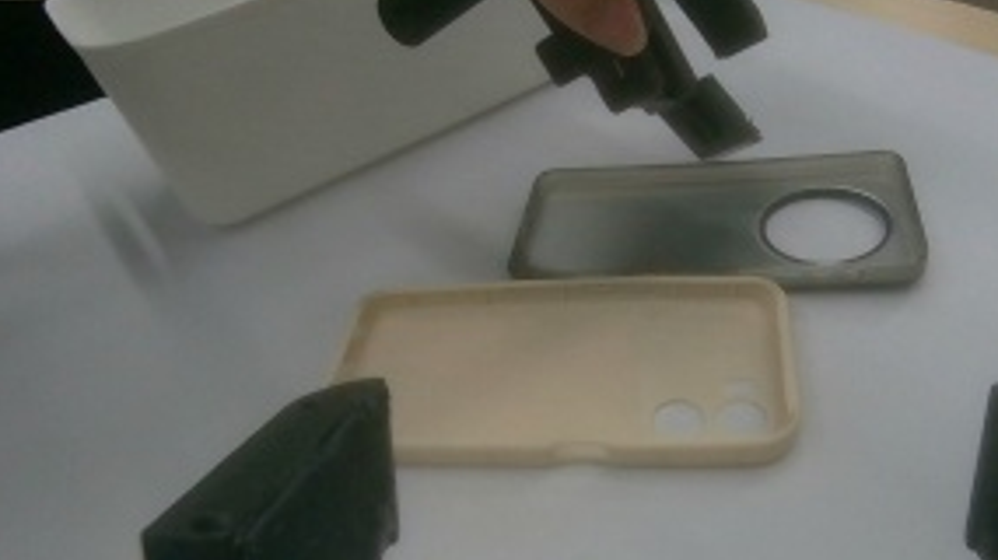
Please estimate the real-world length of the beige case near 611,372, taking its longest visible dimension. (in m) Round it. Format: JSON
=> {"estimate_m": 0.17}
